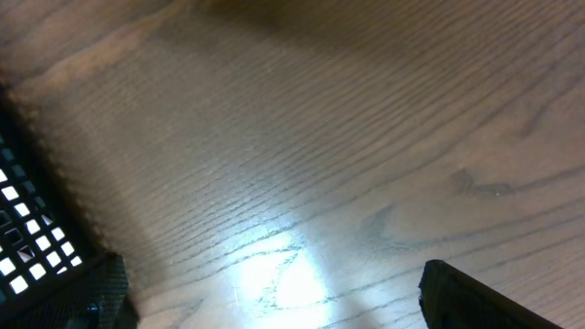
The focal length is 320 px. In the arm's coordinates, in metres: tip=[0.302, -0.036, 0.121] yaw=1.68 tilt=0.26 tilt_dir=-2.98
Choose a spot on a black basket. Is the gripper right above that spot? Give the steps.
Black basket: pixel (21, 276)
Going straight down, the gripper lands at: (274, 182)
Offset right in the picture ≈ -0.137 m
Offset up in the picture ≈ -0.040 m
Picture right, in the arm's axes = (cos(yaw), sin(yaw)) = (cos(1.68), sin(1.68)) = (-0.109, 0.994)
Picture up, in the arm's axes = (-sin(yaw), cos(yaw)) = (-0.994, -0.109)
Move = offset right × picture right + offset up × picture up = -0.137 × (-0.109, 0.994) + (-0.040) × (-0.994, -0.109) = (0.055, -0.132) m
New position = tip + move = (0.302, -0.036) + (0.055, -0.132) = (0.357, -0.168) m
Distance to move = √(0.055² + (-0.132)²) = 0.143 m
Lined up (within 0.02 m)? 0.143 ≥ 0.02, so no
